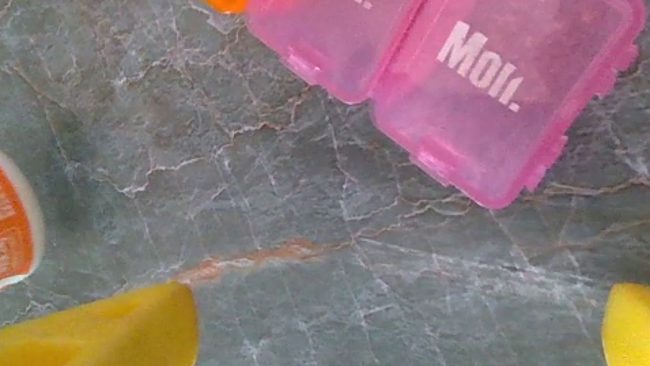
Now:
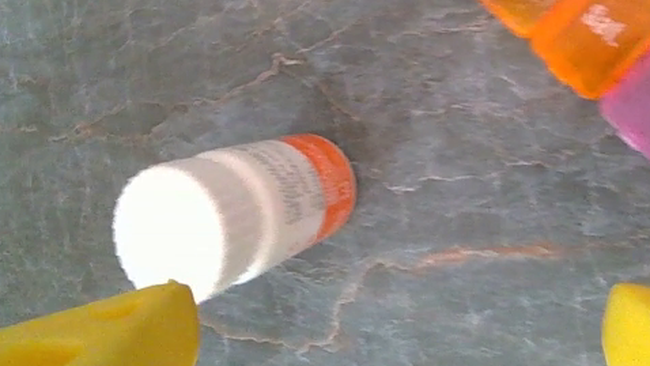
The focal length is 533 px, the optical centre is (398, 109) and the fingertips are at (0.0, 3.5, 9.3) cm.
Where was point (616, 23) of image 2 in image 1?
out of view
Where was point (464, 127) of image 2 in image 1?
[171, 90]
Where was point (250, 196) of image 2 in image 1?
out of view
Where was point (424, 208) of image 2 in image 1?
[162, 212]
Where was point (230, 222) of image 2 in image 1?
out of view
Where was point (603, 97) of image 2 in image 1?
[248, 5]
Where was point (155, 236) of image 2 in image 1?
out of view
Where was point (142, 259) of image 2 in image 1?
out of view
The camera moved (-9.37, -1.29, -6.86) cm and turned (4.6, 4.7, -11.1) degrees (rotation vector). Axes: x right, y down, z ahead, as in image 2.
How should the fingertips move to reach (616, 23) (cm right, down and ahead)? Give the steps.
In image 1: out of view, so can't triangulate
Estimated depth ~ 15.8 cm
Right of the camera = (x - centre x) * depth / focal length = (616 - 398) * 15.8 / 533 = 6.5 cm
Down from the camera = (y - centre y) * depth / focal length = (23 - 109) * 15.8 / 533 = -2.5 cm
From the fingertips = (right, down, depth) - fingertips = (6.5, -2.5, 15.8) - (0.0, 3.5, 9.3) = (6.5, -6.0, 6.5) cm
Between the fingers? no
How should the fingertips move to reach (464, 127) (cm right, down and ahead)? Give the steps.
In image 1: (171, 90)
Lens distortion: small
Without the rotation = (171, 90) rotated by (-4.6, -4.7, 11.1) degrees = (123, 83)
Parallax in x = 123 - 464 = -341 px
Pixels from centre = 123 - 398 = -275 px
Depth = (focal length * move right - pixels from centre * move ahead) / parallax = (533 * (-9.37) - (-275) * (-6.86)) / (-341) = (-4994.21 - 1886.5) / (-341) = -6880.71 / (-341) = 20.2 cm
Right of the camera = (x - centre x) * depth / focal length = (464 - 398) * 20.2 / 533 = 2.5 cm
Down from the camera = (y - centre y) * depth / focal length = (127 - 109) * 20.2 / 533 = 0.7 cm
From the fingertips = (right, down, depth) - fingertips = (2.5, 0.7, 20.2) - (0.0, 3.5, 9.3) = (2.5, -2.8, 10.9) cm
Between the fingers? no
